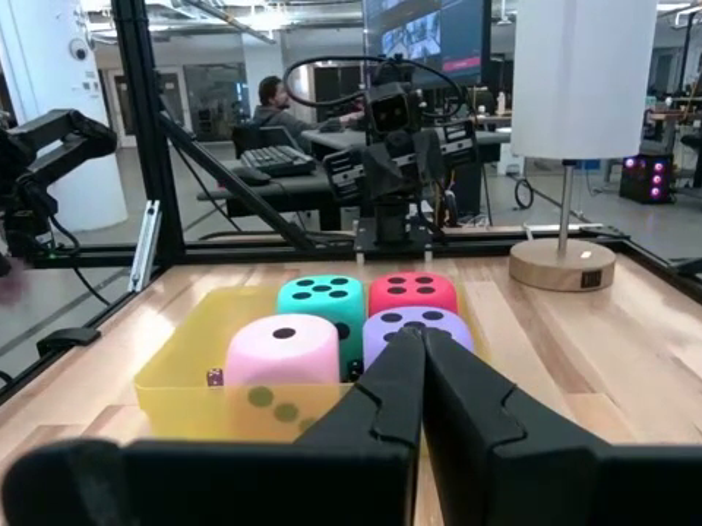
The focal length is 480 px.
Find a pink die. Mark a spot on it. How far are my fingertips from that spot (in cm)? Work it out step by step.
Where the fingertips would meet: at (422, 346), depth ≈ 10.9 cm
Pink die: at (284, 345), depth ≈ 33.9 cm
Forward = object depth − fingertip depth = 33.9 − 10.9 = 23.0 cm
Right of the fingertips ≈ -7.6 cm
Down from the fingertips ≈ 3.9 cm
Straight-line distance = √(forward² + right² + down²) = √(23.0² + (-7.6)² + 3.9²) = 24.5 cm
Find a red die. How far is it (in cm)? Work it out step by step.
Pixel: (405, 290)
Edge pixels: (368, 294), (454, 292)
Apparent span = √((454 − 368)² + (294 − 292)²) = 86 px
Physical span ≈ 7.7 cm
Depth = focal length × physical span ÷ apparent span = 480 × 7.7 ÷ 86 = 43.0 cm
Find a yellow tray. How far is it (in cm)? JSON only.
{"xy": [196, 411], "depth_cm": 32.6}
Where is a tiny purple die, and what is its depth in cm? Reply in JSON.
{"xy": [376, 328], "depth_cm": 35.8}
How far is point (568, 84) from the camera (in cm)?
53.4
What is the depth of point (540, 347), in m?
0.488
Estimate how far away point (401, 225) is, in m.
0.757
